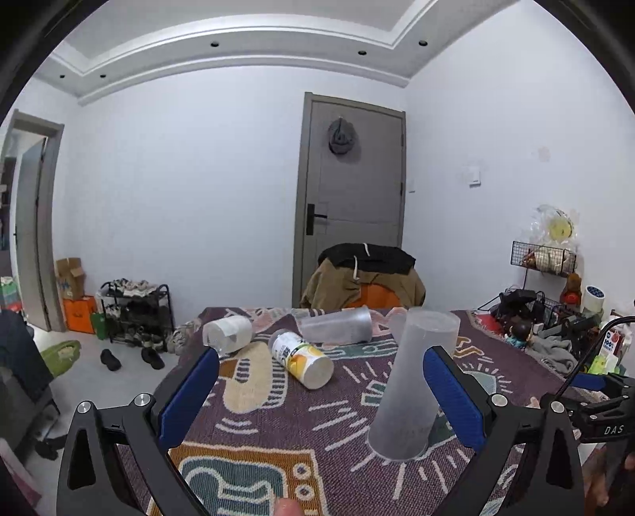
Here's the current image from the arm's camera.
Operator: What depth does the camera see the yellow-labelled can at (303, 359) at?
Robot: 37 centimeters
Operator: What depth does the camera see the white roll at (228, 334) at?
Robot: 42 centimeters
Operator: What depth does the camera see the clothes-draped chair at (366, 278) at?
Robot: 124 centimeters
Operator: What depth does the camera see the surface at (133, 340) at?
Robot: 153 centimeters
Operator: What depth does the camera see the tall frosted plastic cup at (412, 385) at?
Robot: 21 centimeters
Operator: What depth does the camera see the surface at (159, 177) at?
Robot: 150 centimeters
